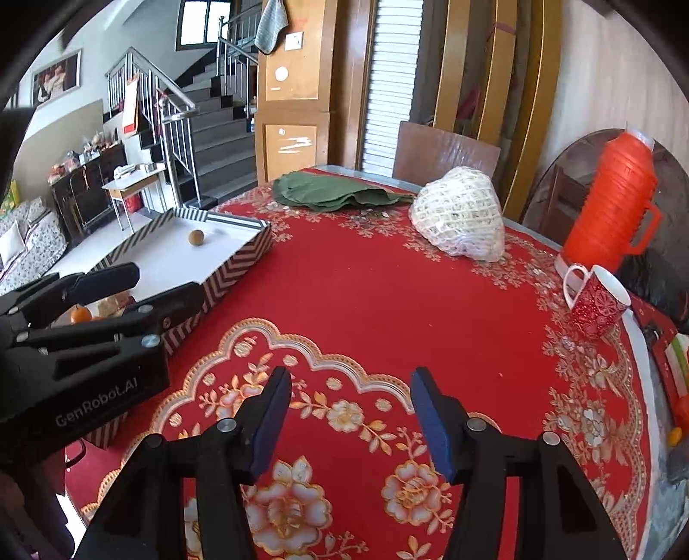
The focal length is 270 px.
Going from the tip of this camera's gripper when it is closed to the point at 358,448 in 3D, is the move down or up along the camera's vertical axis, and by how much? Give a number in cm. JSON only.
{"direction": "down", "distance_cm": 7.0}

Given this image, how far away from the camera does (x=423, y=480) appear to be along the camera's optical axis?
0.161 metres

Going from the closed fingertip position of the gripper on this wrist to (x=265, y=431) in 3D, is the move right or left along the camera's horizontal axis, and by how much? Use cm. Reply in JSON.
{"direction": "left", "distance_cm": 2.8}

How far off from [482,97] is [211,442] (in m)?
1.168

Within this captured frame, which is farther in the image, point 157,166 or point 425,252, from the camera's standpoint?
point 157,166

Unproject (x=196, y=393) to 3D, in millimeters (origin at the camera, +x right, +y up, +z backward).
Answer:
(-130, -76, -195)

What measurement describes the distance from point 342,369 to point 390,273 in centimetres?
15.1

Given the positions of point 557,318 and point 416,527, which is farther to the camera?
point 557,318

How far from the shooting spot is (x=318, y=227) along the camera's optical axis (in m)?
0.399

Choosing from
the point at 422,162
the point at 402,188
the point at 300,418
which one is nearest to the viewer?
the point at 300,418

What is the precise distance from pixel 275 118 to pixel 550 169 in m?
1.174

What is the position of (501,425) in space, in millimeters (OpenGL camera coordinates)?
(139, -107, -192)

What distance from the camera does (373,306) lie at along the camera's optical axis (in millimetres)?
285

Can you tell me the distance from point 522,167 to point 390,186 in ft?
1.993

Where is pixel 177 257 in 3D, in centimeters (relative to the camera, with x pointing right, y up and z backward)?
(-24.2, 7.0, -32.2)

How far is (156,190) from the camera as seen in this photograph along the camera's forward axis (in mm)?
1800

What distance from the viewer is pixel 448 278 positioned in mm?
333

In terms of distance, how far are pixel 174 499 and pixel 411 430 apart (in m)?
0.179

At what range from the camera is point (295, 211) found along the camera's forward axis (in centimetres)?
43.4

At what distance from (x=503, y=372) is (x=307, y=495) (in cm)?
21.5

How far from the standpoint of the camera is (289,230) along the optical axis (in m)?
0.386

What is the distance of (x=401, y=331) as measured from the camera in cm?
26.4

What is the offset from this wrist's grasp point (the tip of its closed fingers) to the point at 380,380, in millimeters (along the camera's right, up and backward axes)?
(29, -28, -94)

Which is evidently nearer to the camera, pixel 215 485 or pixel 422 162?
pixel 215 485

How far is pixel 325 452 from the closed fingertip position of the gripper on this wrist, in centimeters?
8.7

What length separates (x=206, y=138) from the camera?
2067 mm

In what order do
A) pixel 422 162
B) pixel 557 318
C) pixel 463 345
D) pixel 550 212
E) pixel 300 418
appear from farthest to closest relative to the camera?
1. pixel 422 162
2. pixel 550 212
3. pixel 557 318
4. pixel 463 345
5. pixel 300 418
